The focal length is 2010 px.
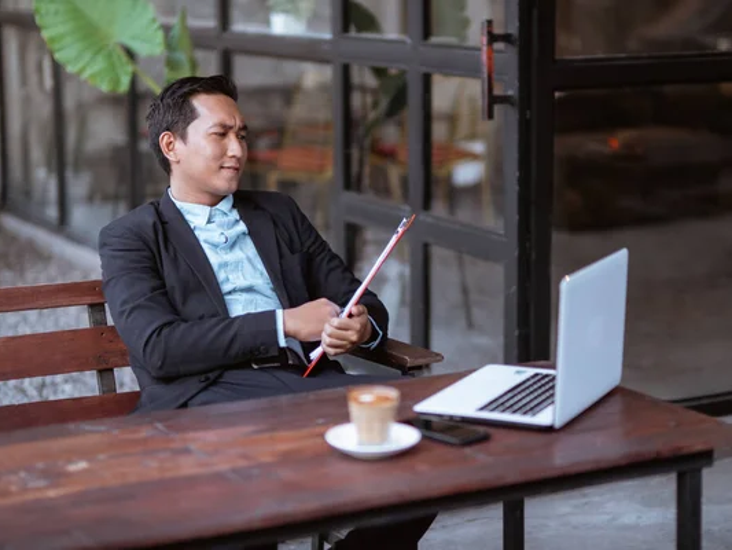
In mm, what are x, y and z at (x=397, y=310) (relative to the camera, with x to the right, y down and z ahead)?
(101, 112, 6457)

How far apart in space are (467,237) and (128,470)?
2874mm

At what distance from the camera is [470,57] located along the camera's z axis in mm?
5557

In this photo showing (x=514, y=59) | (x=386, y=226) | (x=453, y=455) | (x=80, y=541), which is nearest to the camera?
(x=80, y=541)

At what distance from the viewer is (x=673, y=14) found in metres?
6.52

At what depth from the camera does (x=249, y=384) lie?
13.2 feet

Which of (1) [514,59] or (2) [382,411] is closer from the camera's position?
(2) [382,411]

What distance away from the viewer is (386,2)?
616cm

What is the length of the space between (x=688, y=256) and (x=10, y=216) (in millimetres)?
5189

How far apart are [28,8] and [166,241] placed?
696cm

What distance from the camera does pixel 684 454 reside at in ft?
10.1

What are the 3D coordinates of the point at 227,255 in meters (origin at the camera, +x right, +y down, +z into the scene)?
(-0.29, -0.04, 4.28)

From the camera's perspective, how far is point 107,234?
4104mm

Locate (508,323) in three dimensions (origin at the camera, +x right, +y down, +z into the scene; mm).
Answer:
(388, 132, 5464)

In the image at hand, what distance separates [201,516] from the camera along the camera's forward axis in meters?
2.63

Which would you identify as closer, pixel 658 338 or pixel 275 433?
pixel 275 433

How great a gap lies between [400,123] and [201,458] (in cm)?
332

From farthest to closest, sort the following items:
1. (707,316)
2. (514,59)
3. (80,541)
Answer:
(707,316), (514,59), (80,541)

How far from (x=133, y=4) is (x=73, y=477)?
4.81 m

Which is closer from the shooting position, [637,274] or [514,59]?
[514,59]

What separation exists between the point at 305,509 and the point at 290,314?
135cm

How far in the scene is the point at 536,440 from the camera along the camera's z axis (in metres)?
3.09

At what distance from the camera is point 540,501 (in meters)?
5.37
